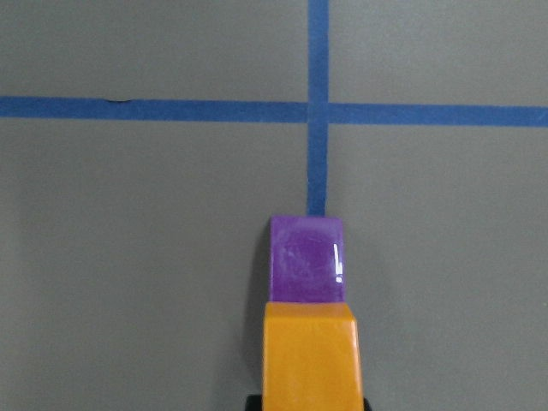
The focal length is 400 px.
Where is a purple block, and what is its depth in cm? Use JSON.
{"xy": [306, 248], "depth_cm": 16.9}
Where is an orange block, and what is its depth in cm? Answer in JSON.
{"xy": [311, 360], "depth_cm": 13.4}
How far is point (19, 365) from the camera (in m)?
0.193
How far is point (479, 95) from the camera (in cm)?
19.4
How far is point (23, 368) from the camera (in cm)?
19.3
